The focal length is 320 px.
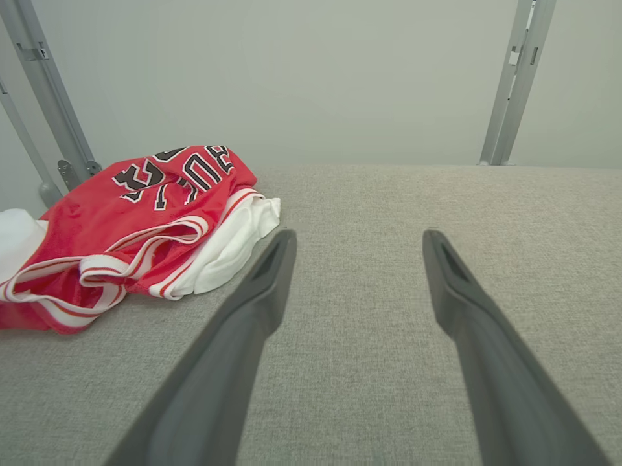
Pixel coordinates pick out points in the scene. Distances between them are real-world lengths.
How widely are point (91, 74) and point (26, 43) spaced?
126 millimetres

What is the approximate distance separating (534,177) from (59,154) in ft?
3.159

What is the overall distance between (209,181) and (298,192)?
9.8 cm

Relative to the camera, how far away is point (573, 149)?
0.701m

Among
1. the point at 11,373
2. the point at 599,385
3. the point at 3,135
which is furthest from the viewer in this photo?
the point at 3,135

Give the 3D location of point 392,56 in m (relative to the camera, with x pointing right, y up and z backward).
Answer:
(0.172, 0.373, -0.634)

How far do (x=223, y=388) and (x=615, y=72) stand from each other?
0.949 metres

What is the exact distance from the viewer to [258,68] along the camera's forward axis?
2.216 feet

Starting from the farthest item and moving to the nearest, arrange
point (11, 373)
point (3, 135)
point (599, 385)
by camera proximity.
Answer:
point (3, 135)
point (11, 373)
point (599, 385)

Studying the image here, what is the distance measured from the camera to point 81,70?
708mm

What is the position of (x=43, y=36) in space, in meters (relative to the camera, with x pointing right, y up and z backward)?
(-0.556, 0.408, -0.672)

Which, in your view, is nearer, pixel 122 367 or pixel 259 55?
pixel 122 367

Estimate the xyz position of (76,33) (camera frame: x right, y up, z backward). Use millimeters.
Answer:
(-481, 410, -664)

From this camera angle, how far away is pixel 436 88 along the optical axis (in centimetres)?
66.0

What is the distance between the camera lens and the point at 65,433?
190 mm

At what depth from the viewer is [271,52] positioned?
655 millimetres

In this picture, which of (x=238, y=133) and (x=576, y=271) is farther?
(x=238, y=133)

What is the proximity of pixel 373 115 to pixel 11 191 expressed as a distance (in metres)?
0.743

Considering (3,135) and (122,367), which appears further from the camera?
(3,135)

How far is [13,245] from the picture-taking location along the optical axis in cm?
28.0

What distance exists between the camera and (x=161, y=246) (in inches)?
10.76

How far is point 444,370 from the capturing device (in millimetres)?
192

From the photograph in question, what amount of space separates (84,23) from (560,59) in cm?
99.5
